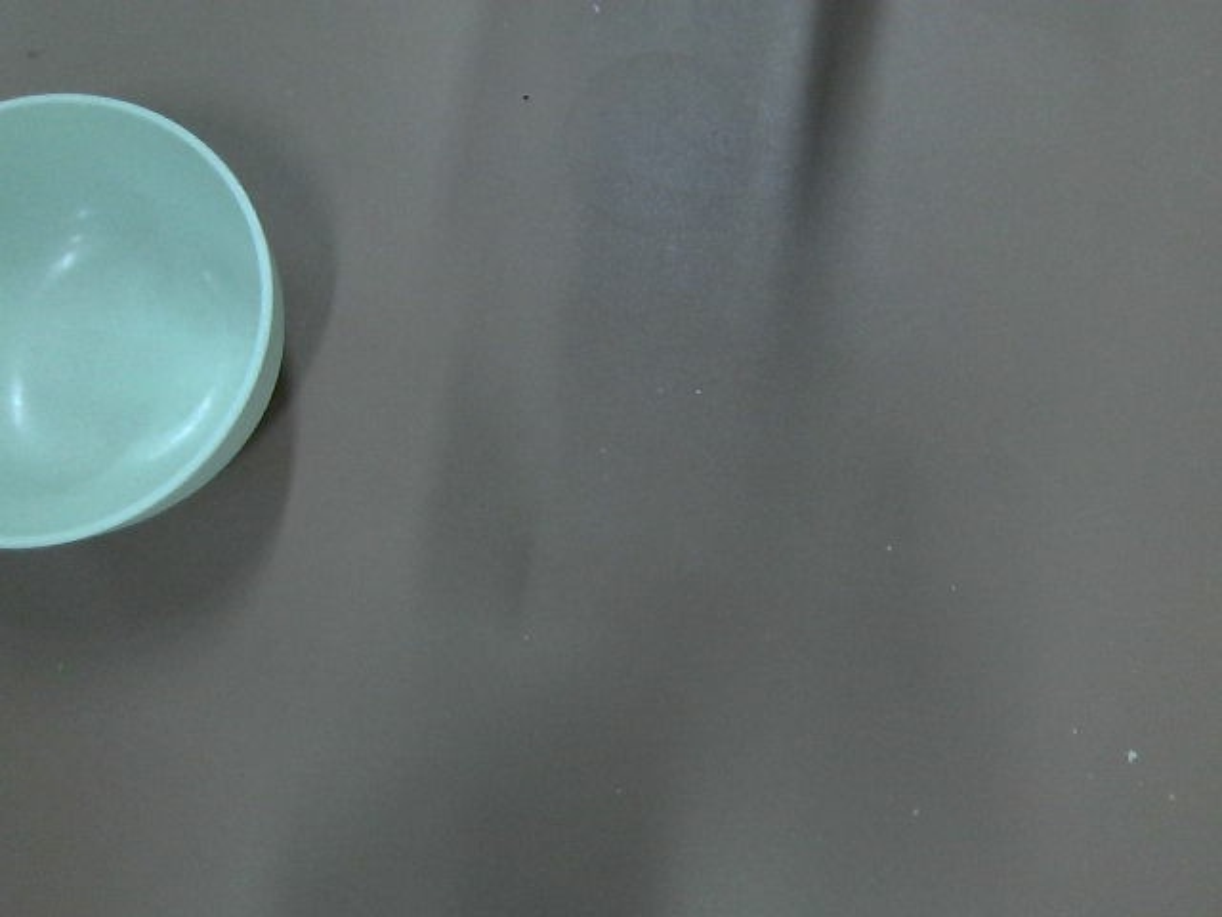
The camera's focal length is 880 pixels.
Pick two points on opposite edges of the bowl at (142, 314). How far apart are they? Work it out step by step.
Actual size: about 12.3 cm
Edges: (141, 107), (141, 518)
Apparent size = 518 - 107 = 411 px
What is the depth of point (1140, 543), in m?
0.295
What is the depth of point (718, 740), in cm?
28.7
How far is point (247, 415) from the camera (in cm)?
26.2
